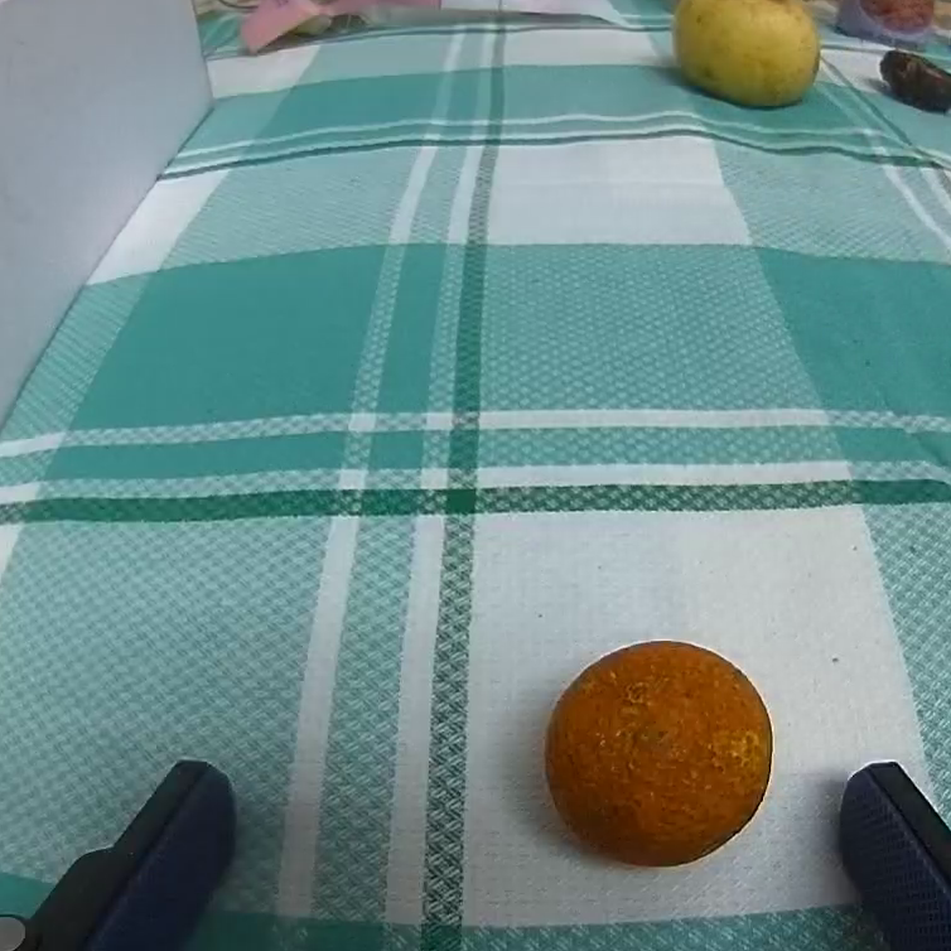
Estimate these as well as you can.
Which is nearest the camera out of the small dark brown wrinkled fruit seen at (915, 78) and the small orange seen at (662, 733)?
The small orange

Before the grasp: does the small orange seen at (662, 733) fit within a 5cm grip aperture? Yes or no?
Yes

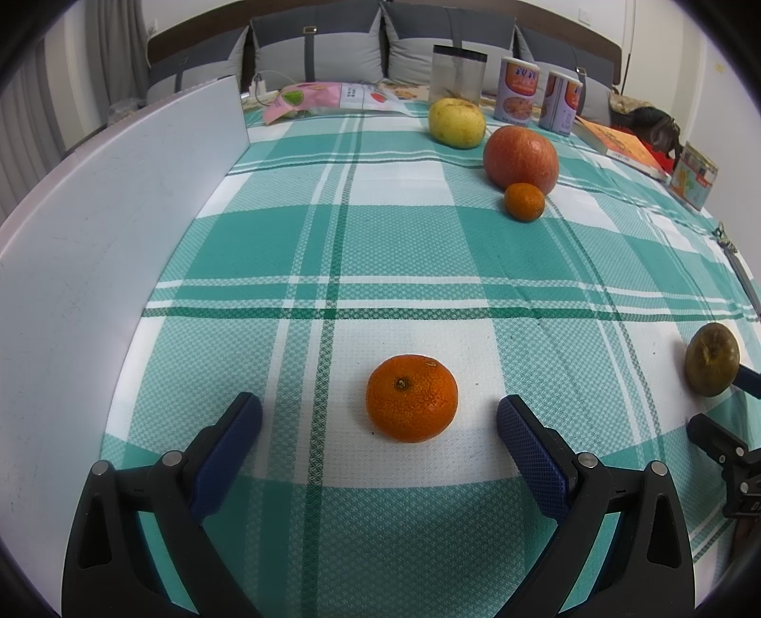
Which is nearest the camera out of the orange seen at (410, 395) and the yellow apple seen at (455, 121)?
The orange

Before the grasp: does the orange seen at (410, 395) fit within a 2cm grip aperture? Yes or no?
No

